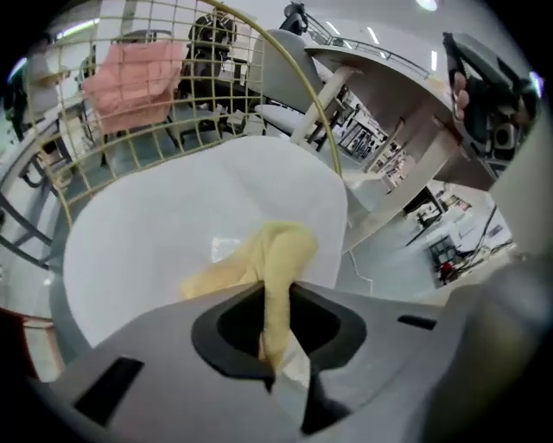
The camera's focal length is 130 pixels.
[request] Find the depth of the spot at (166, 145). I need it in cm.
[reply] 78.8
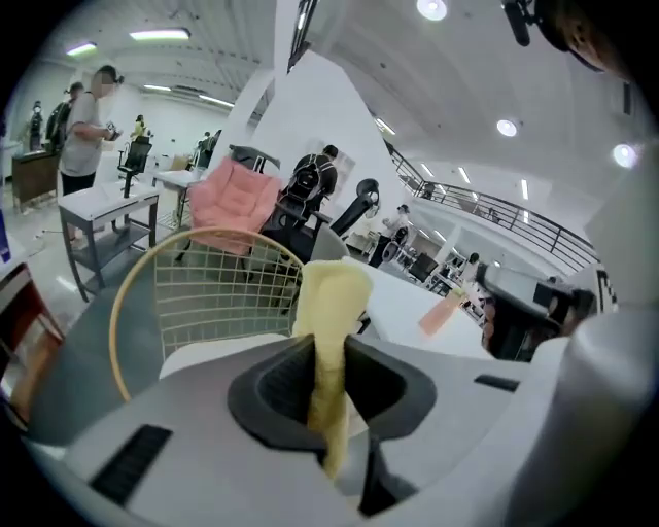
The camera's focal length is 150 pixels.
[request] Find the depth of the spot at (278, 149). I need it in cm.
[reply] 252.8
